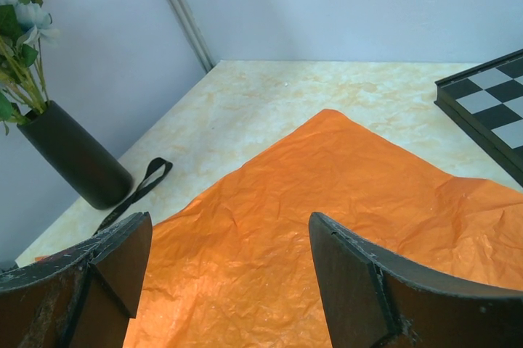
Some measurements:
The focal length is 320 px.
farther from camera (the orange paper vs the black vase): The black vase
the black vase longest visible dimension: 21.8 centimetres
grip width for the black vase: 8.6 centimetres
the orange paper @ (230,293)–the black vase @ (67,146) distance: 37.0 centimetres
